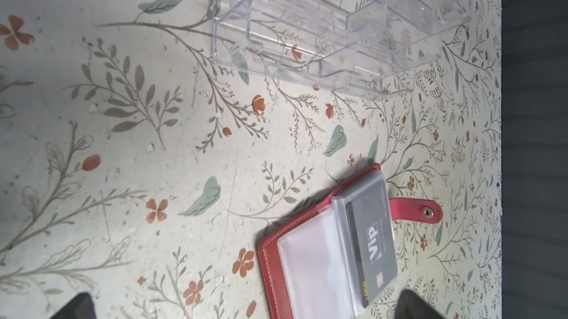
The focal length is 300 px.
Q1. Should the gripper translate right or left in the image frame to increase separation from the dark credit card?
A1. left

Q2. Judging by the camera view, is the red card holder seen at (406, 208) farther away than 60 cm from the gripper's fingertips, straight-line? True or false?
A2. false

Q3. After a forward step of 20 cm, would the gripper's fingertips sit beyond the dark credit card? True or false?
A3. true

